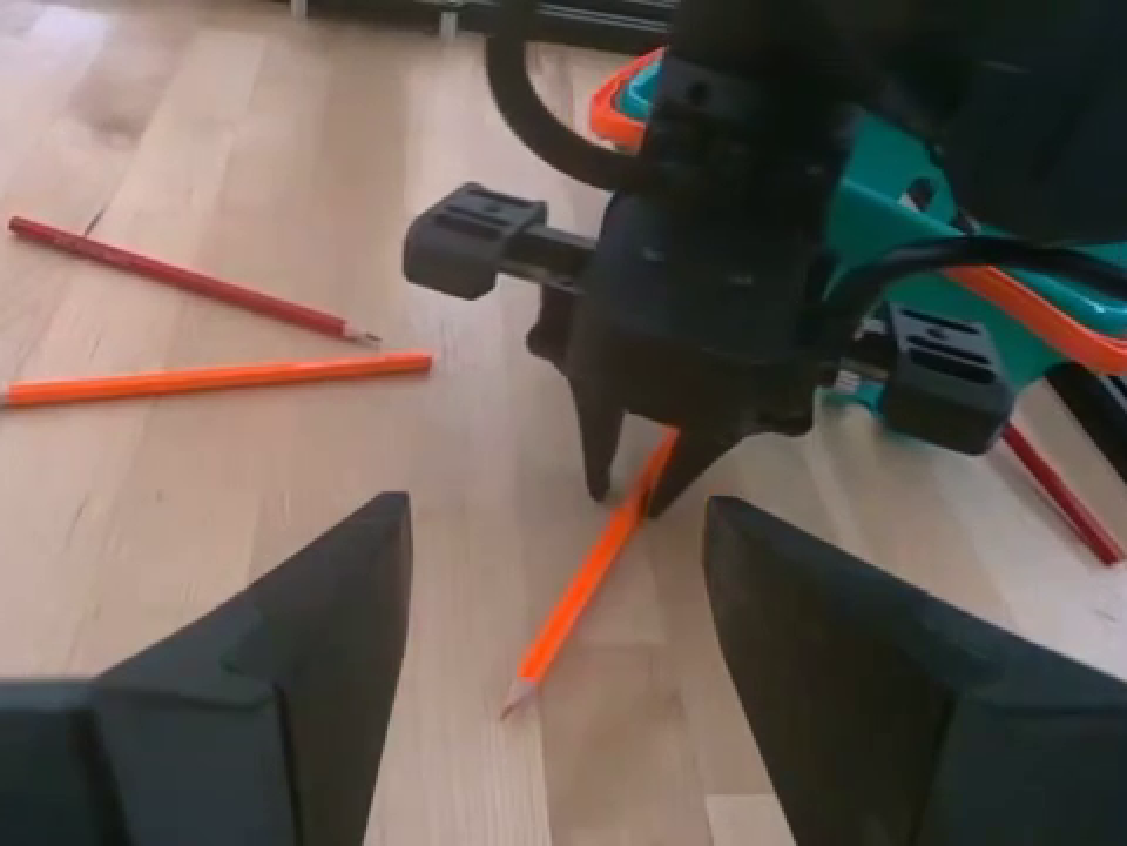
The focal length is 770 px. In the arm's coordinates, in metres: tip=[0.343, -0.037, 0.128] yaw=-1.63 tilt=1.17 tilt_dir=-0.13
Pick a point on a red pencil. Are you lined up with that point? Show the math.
Red pencil: pixel (1057, 492)
Going straight down, the gripper lands: below the image
Gap right in the image ≈ 0.263 m
Gap up in the image ≈ 0.153 m
Image right, in the arm's axes = (cos(yaw), sin(yaw)) = (cos(-1.63), sin(-1.63)) = (-0.059, -0.998)
Image up, in the arm's axes = (-sin(yaw), cos(yaw)) = (0.998, -0.059)
Move = gap right × image right + gap up × image up = 0.263 × (-0.059, -0.998) + 0.153 × (0.998, -0.059) = (0.137, -0.272) m
New position = tip + move = (0.343, -0.037) + (0.137, -0.272) = (0.480, -0.309) m
Distance to move = √(0.137² + (-0.272)²) = 0.305 m
Lined up (within 0.02 m)? 0.305 ≥ 0.02, so no
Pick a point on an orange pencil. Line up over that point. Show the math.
Orange pencil: pixel (595, 576)
Going straight down, the gripper lands: below the image
Gap right in the image ≈ 0.051 m
Gap up in the image ≈ 0.090 m
Image right, in the arm's axes = (cos(yaw), sin(yaw)) = (cos(-1.63), sin(-1.63)) = (-0.059, -0.998)
Image up, in the arm's axes = (-sin(yaw), cos(yaw)) = (0.998, -0.059)
Move = gap right × image right + gap up × image up = 0.051 × (-0.059, -0.998) + 0.090 × (0.998, -0.059) = (0.087, -0.056) m
New position = tip + move = (0.343, -0.037) + (0.087, -0.056) = (0.430, -0.093) m
Distance to move = √(0.087² + (-0.056)²) = 0.103 m
Lined up before the move (within 0.02 m)? 0.103 ≥ 0.02, so no
